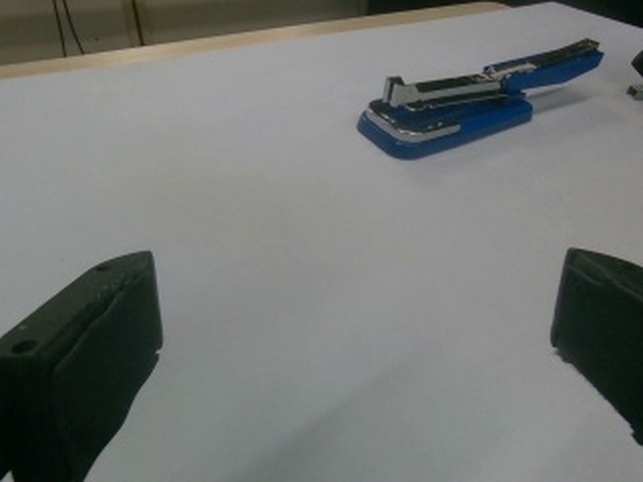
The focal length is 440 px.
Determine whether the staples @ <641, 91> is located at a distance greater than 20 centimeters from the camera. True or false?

true

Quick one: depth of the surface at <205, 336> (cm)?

17.6 centimeters

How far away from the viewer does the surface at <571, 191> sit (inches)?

10.5 inches

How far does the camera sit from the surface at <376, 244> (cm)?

22.3 centimeters

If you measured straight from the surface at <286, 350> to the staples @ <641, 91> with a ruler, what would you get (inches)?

15.2 inches

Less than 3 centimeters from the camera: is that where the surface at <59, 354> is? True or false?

false

